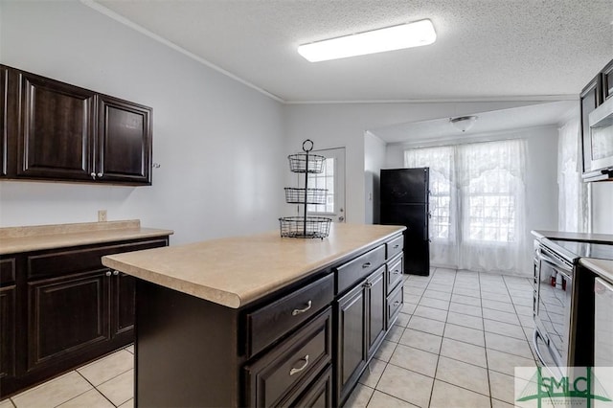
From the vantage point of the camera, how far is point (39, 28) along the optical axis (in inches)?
82.6

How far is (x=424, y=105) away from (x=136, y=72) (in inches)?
135

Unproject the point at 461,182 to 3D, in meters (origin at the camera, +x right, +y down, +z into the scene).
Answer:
(2.62, -0.37, 4.73)

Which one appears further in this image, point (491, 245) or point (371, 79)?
point (491, 245)

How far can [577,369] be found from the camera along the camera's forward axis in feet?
4.94

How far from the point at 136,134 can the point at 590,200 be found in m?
4.86

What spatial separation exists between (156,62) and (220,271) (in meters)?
2.71

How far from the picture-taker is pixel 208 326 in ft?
3.17

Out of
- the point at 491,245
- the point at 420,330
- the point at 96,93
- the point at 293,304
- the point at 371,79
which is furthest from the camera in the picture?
the point at 491,245

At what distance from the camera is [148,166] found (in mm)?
2551

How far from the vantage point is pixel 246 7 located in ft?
6.95

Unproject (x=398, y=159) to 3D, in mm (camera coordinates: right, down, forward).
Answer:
(1761, -849, 5316)

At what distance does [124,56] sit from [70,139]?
41.0 inches

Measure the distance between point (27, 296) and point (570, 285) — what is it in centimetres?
318

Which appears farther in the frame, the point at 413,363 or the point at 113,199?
the point at 113,199

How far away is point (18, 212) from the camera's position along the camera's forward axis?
6.63ft

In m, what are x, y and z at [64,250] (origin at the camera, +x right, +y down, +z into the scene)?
(-1.60, 0.31, 1.84)

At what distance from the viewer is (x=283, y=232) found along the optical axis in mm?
2094

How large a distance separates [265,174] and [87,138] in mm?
2435

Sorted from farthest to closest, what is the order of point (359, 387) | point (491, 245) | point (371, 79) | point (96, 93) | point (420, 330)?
point (491, 245) → point (371, 79) → point (420, 330) → point (96, 93) → point (359, 387)

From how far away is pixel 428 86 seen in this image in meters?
3.25

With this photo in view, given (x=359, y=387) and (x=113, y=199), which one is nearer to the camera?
(x=359, y=387)

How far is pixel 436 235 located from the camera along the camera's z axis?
5020 millimetres
